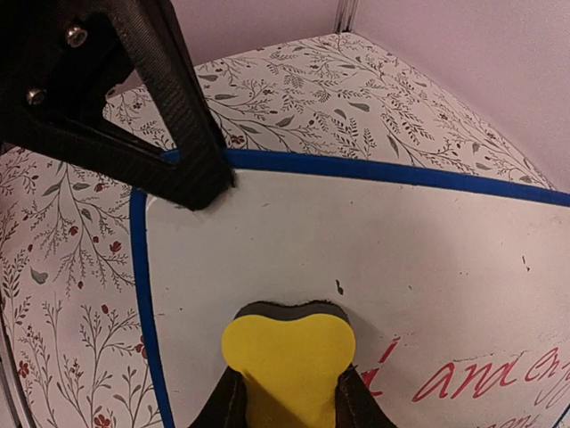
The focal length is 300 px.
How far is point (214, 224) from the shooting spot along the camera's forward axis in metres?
0.091

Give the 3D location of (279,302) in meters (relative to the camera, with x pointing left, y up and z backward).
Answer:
(0.002, -0.030, -0.098)

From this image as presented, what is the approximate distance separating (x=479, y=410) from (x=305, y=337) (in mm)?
136

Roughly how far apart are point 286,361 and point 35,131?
0.099 meters

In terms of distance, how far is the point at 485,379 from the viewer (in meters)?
0.116

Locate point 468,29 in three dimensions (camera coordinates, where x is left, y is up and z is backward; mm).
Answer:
(-315, 315, -393)

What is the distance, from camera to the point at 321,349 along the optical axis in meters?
0.079

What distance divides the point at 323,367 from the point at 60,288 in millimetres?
260

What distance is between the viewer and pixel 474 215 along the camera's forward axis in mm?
93

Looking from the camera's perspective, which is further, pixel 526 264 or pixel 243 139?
pixel 243 139

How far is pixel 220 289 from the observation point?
0.096m

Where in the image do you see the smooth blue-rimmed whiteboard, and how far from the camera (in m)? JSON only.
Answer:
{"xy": [401, 250], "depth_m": 0.095}

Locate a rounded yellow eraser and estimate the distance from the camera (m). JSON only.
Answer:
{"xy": [287, 357], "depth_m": 0.079}

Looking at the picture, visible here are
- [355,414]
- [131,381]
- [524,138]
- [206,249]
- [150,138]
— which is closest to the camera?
[355,414]

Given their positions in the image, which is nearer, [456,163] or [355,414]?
[355,414]

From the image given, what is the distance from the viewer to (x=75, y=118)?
0.084m

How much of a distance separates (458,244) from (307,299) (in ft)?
0.185

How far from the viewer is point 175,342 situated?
101mm

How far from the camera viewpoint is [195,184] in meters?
0.084
